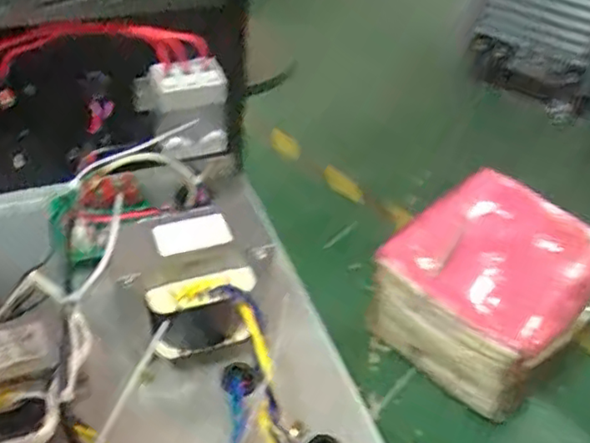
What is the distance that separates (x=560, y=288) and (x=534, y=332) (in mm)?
83

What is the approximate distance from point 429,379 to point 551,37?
0.912 metres

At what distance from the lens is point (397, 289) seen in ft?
3.026

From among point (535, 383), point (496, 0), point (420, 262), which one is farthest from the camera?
point (496, 0)

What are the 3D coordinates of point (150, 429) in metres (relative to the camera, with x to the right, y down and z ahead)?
(-0.120, 0.172, 0.514)

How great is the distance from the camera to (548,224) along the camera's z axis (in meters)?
0.976

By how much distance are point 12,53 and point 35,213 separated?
0.516 ft

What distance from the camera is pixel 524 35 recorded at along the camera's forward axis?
1590 mm

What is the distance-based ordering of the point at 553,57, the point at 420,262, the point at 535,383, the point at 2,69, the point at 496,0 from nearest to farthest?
the point at 2,69 < the point at 535,383 < the point at 420,262 < the point at 553,57 < the point at 496,0

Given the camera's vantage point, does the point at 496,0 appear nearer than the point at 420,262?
No

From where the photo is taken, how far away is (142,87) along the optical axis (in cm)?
56.9

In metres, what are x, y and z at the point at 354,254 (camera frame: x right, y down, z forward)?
(0.110, 0.061, 1.173)

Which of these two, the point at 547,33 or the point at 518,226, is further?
the point at 547,33

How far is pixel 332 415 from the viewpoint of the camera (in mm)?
461

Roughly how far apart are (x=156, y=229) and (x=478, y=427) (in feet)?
2.298

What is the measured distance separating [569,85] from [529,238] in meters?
0.633

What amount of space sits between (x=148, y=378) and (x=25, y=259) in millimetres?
194

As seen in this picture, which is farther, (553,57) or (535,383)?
(553,57)

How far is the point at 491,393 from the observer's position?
89.6cm

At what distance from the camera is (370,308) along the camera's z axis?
39.94 inches

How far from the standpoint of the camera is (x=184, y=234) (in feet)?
1.448

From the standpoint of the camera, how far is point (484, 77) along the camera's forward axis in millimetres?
1602

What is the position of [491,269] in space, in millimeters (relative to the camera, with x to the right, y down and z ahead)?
(288, 71, 931)
